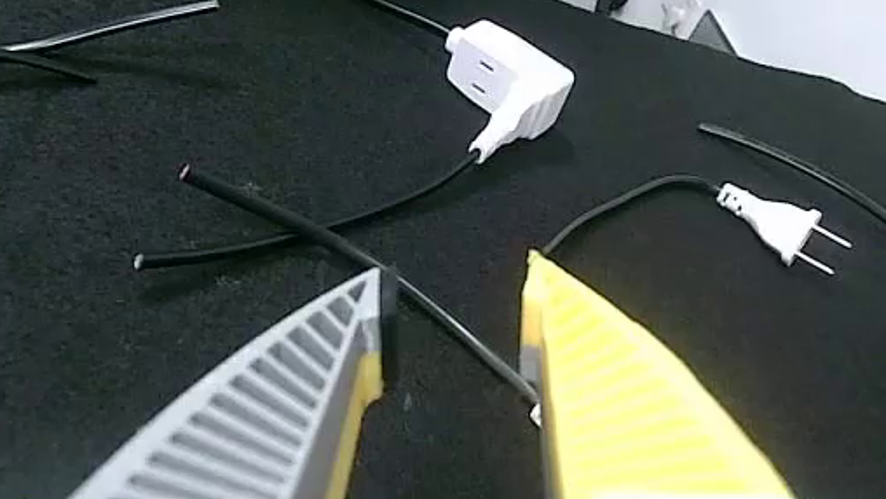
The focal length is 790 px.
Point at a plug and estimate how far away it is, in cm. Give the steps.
Pixel: (783, 225)
Opposite edges: (766, 241), (798, 207)
Size in pixels = √((798 − 766)² + (241 − 207)²) = 47 px
True size ≈ 2.0 cm
Depth = focal length × true size ÷ size in pixels = 790 × 2.0 ÷ 47 = 33.6 cm
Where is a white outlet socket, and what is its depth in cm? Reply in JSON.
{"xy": [682, 7], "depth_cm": 153.0}
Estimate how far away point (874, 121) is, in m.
0.44
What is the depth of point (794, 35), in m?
1.20
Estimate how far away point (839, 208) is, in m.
0.36
